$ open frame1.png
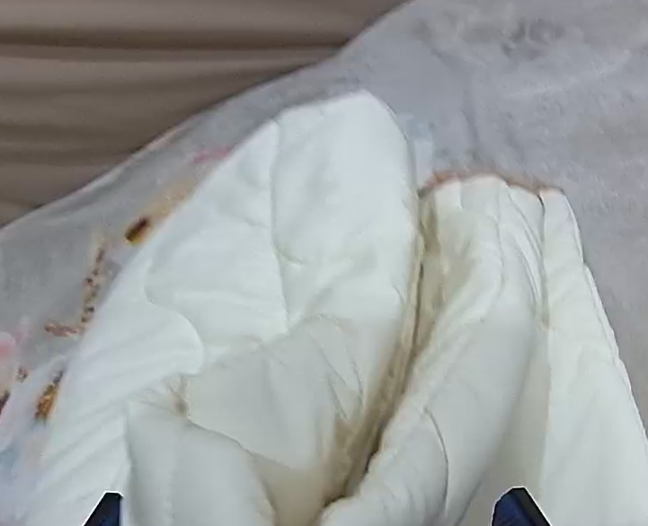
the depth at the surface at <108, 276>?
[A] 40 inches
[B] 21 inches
[B]
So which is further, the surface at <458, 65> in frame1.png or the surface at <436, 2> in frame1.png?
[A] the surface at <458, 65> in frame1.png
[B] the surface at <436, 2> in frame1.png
[B]
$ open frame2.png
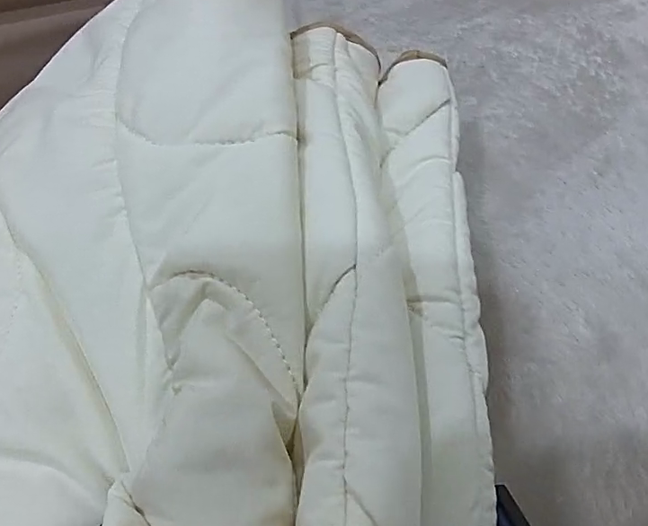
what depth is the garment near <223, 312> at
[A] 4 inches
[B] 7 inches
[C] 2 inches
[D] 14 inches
[A]
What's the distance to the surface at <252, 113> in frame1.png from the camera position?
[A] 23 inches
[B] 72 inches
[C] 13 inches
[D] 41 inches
[A]
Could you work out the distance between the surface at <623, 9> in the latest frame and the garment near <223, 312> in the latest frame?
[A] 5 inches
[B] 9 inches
[B]
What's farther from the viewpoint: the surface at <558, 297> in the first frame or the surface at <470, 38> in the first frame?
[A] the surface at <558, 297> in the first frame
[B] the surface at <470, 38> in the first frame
[B]
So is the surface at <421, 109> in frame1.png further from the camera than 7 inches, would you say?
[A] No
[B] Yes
[B]
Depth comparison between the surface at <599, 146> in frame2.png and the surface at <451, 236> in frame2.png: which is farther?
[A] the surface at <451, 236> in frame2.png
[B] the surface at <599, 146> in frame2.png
[B]
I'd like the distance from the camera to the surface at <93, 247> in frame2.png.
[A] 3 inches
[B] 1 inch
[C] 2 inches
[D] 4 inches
[D]
